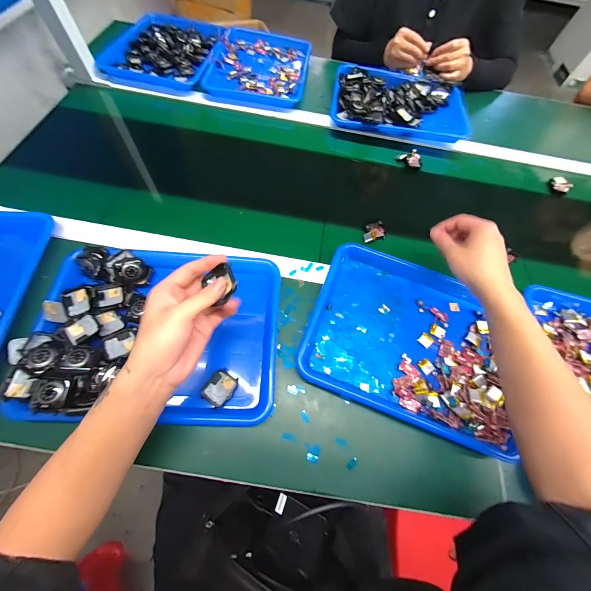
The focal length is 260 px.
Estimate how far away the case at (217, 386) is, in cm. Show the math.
Edges: (230, 374), (209, 403)
True span ~ 5.0 cm
Apparent span = sqrt((230 - 209)**2 + (403 - 374)**2) = 36 px
Depth = focal length * true span / apparent span = 260 * 5.0 / 36 = 36.1 cm
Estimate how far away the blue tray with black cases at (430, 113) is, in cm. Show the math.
Edges: (330, 106), (470, 129)
True span ~ 36.8 cm
Apparent span = sqrt((470 - 330)**2 + (129 - 106)**2) = 142 px
Depth = focal length * true span / apparent span = 260 * 36.8 / 142 = 67.4 cm
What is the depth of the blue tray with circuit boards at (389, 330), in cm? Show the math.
Edges: (295, 361), (518, 453)
True span ~ 38.7 cm
Apparent span = sqrt((518 - 295)**2 + (453 - 361)**2) = 241 px
Depth = focal length * true span / apparent span = 260 * 38.7 / 241 = 41.8 cm
